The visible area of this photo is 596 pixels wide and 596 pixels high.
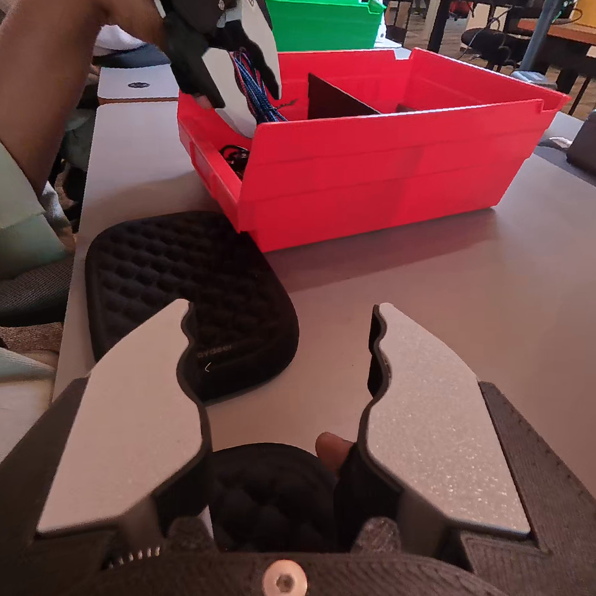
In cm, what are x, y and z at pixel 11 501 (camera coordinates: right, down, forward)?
(-4.9, 3.5, 5.9)

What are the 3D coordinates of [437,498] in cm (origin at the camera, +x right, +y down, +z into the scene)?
(2.4, 3.5, 6.3)

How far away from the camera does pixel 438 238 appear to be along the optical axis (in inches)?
13.95

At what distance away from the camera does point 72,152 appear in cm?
90.0

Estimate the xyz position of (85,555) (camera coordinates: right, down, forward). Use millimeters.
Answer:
(-32, 39, 52)

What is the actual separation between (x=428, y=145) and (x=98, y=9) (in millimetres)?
266

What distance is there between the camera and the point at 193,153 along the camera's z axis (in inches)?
14.92

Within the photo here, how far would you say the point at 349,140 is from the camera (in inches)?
10.53

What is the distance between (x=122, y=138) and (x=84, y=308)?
31.8cm

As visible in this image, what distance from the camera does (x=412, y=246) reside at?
13.44 inches

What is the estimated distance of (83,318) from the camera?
245 millimetres

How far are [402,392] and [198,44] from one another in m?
0.315

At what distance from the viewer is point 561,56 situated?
188.0 centimetres

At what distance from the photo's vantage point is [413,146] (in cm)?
29.7

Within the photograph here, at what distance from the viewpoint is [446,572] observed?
49mm

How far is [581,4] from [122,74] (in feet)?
7.012
